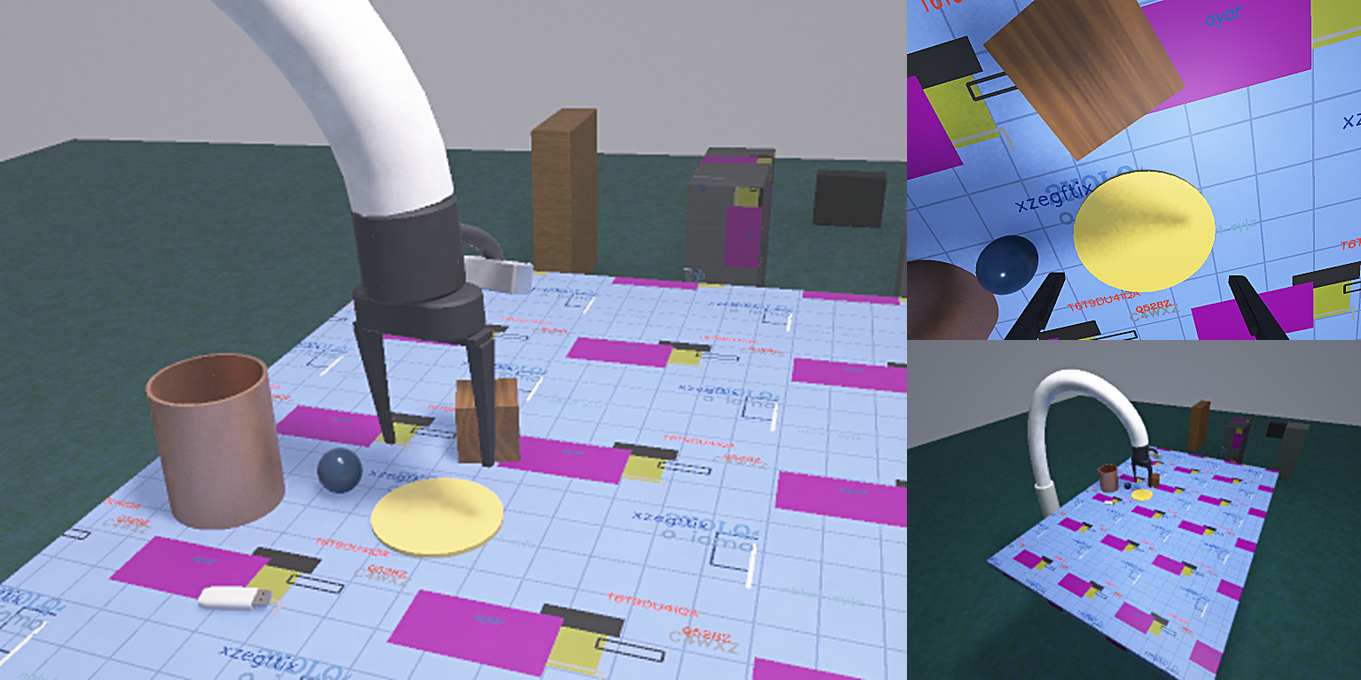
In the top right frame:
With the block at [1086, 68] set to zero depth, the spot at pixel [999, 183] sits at 3 inches.
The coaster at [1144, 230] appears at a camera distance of 6 inches.
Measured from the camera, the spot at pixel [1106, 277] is 7 inches away.
